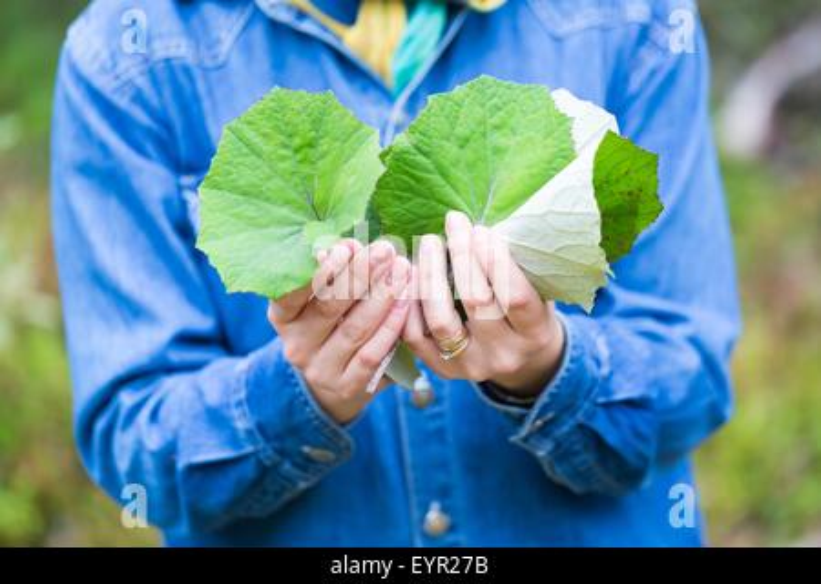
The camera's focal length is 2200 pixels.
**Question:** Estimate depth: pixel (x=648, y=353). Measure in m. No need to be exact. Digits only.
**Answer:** 1.6

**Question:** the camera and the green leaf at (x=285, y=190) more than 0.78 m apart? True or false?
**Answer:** true

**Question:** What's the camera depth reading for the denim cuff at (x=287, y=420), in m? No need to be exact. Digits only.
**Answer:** 1.5

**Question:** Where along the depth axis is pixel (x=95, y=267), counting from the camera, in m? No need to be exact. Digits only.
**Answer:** 1.6

